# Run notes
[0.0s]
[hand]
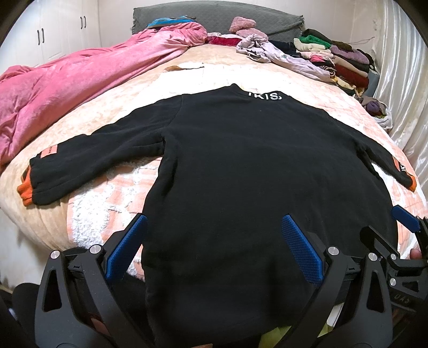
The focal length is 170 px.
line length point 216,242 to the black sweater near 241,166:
4.0 in
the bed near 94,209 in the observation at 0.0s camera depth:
6.7 in
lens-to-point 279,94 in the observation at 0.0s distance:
14.3 in
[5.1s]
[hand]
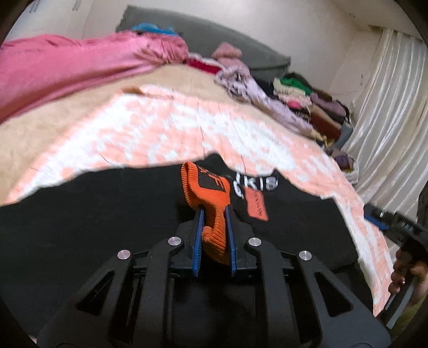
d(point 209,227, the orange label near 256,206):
4.3 in
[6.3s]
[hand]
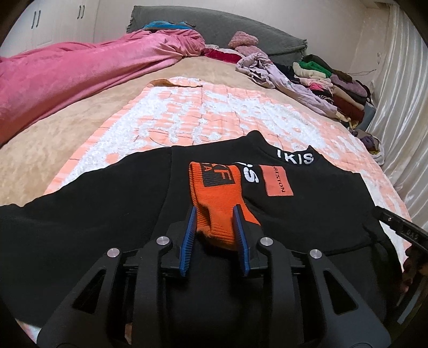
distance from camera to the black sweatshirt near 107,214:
4.4 in
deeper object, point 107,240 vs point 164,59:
Point 164,59
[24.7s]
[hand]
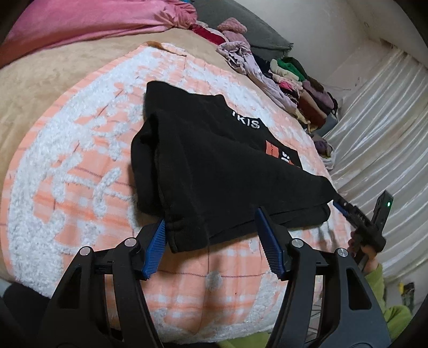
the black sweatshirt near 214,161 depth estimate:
6.4 in
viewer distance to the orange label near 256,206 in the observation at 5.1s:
8.0 in
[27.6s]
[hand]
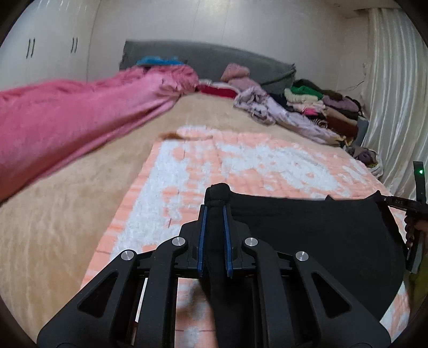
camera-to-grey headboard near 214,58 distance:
62.6 in
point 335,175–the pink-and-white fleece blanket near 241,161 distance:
13.1 in
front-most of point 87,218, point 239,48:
Point 87,218
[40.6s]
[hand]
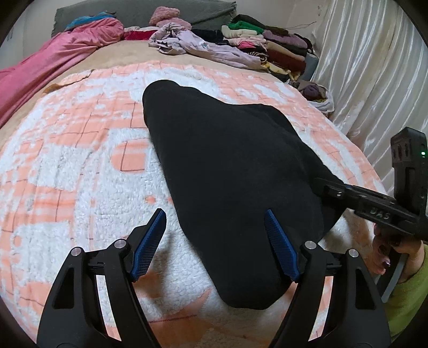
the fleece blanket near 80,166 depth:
5.8 in
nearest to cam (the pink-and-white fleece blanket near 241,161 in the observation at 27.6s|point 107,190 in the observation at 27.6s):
Point 107,190 in the observation at 27.6s
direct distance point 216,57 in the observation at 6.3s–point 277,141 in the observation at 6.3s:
56.7 in
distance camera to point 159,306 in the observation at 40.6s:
3.5 in
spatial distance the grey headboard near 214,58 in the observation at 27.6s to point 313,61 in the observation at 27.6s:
58.0 in
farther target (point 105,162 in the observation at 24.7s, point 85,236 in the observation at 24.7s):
Point 105,162 in the observation at 24.7s
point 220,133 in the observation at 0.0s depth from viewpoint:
9.6 in
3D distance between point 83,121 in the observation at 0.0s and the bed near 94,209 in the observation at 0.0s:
10.6 in
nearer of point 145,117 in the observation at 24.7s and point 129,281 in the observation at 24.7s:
Point 129,281 in the observation at 24.7s
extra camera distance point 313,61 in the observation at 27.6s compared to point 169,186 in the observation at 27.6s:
56.0 in
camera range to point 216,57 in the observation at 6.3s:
51.6 in
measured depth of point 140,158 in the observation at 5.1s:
8.2 in
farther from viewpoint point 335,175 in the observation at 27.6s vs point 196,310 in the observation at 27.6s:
Point 335,175 in the observation at 27.6s
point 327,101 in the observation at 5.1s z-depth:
59.1 in
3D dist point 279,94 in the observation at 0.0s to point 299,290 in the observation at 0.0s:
16.0 in
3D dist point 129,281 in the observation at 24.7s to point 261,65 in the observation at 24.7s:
82.4 in
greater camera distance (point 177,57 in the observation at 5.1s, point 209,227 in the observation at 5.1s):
Point 177,57 in the observation at 5.1s
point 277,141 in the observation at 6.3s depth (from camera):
11.7 in
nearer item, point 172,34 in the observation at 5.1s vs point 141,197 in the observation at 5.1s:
Point 141,197 in the observation at 5.1s
